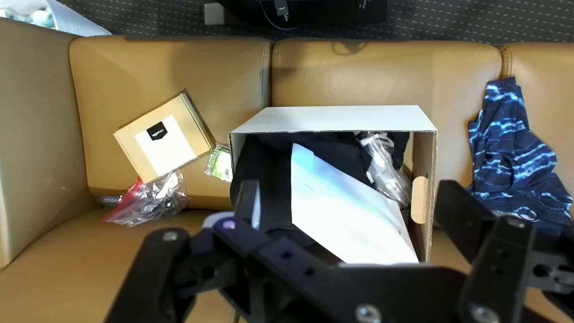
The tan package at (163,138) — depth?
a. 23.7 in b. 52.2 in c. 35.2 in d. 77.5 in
c
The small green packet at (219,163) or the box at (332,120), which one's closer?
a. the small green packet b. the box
b
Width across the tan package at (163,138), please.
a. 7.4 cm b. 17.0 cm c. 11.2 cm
b
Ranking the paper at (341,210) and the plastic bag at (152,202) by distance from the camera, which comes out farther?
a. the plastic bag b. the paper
a
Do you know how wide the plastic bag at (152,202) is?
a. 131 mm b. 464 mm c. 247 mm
a
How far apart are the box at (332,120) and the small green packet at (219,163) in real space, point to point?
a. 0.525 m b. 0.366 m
b
